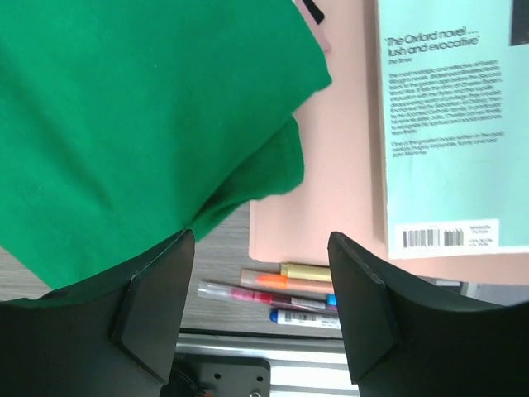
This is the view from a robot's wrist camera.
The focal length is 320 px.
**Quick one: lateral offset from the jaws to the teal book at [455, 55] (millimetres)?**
About 121 millimetres to the right.

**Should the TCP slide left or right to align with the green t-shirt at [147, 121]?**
For the green t-shirt at [147, 121], it's left.

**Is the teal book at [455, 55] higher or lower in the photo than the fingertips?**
The teal book at [455, 55] is higher in the photo.

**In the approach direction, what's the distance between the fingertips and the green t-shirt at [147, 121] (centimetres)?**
Looks like 3.7 centimetres.

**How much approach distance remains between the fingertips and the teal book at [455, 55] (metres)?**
I'd say 0.115 metres.

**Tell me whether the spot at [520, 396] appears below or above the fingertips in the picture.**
The spot at [520, 396] appears below the fingertips in the picture.

